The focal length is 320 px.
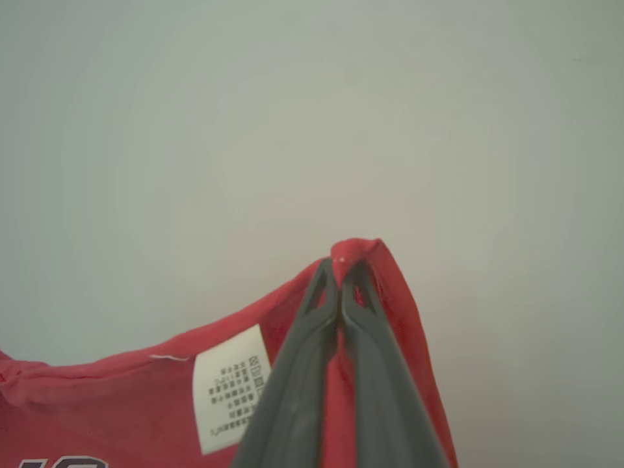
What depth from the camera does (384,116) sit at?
14.20 inches

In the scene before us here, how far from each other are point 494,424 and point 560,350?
0.401 ft

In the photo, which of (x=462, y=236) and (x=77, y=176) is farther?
(x=77, y=176)

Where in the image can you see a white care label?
[231,387]

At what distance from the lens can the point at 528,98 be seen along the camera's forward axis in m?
0.275

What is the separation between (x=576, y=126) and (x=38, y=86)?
2.320 ft

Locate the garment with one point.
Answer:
(131,397)

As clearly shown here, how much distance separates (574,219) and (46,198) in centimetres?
71.0

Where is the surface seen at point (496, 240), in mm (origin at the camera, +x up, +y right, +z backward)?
(-5, 191, -306)

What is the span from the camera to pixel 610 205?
0.769 ft

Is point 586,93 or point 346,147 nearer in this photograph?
point 586,93

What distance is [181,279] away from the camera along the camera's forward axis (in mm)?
491

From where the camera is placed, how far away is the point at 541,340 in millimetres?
293

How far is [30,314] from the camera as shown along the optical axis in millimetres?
581

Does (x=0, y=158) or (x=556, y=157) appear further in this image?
(x=0, y=158)

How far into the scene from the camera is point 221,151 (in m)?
0.447

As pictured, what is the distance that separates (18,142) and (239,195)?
0.388m

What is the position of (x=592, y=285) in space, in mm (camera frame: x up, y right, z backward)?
(-45, 252, -248)

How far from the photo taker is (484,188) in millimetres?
311
